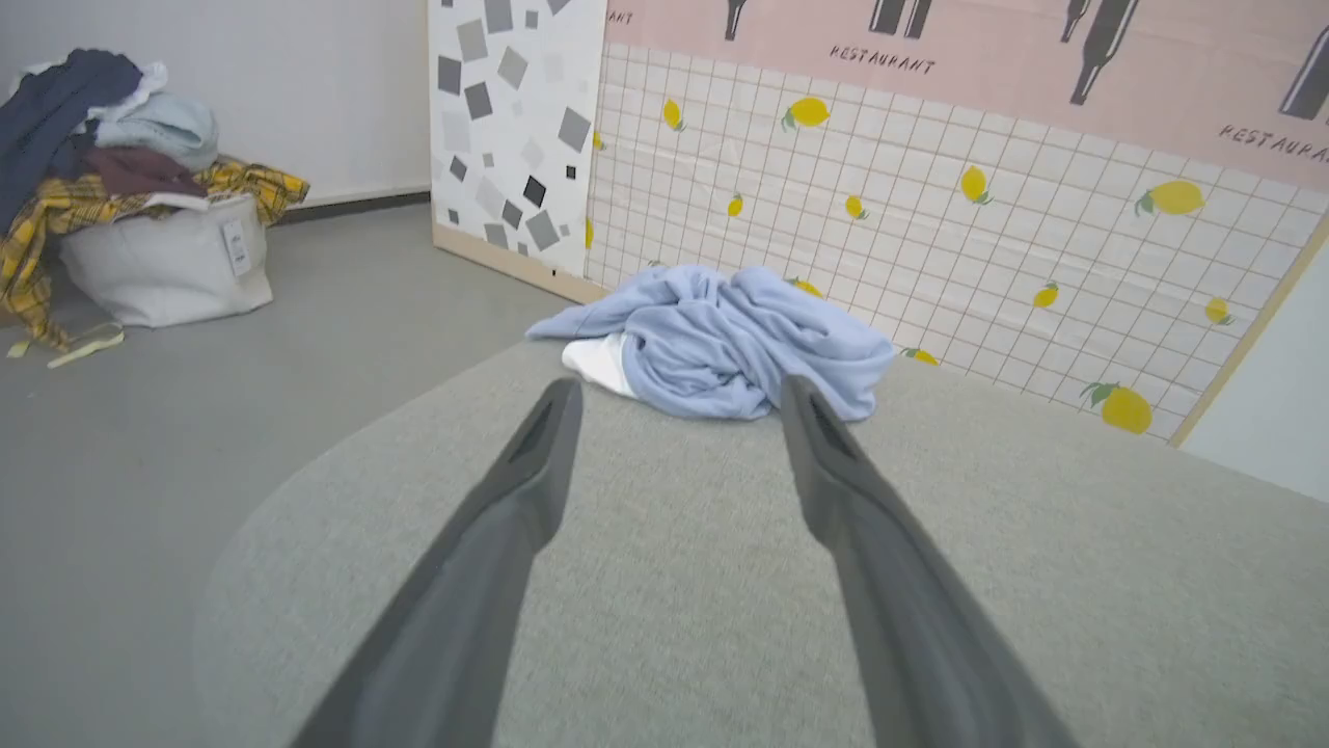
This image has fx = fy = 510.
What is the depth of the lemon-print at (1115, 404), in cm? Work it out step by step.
Real span ≈ 12.5 cm
Edges: (1084, 389), (1151, 422)
Apparent span = √((1151 − 1084)² + (422 − 389)²) = 75 px
Distance = focal length × real span / apparent span = 510 × 12.5 / 75 = 85.0 cm
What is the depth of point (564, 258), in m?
1.342
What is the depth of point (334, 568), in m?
0.258
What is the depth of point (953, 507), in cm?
31.8
